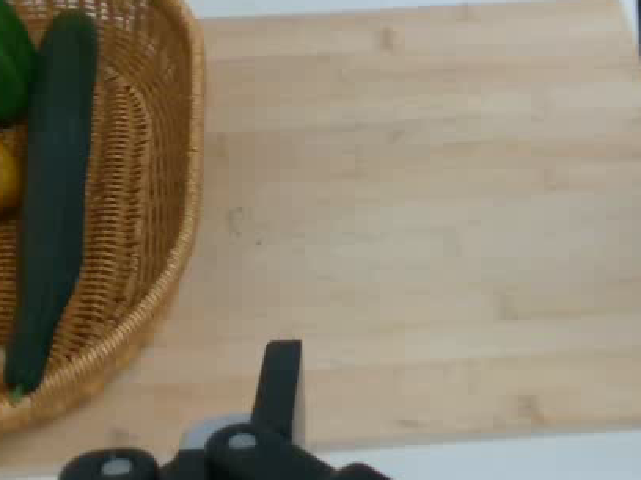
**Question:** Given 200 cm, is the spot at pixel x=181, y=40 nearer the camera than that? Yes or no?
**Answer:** Yes

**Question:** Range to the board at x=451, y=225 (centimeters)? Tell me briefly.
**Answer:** Roughly 62 cm.

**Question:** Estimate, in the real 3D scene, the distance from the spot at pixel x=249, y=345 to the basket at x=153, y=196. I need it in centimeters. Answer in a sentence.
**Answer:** The distance is about 13 cm.

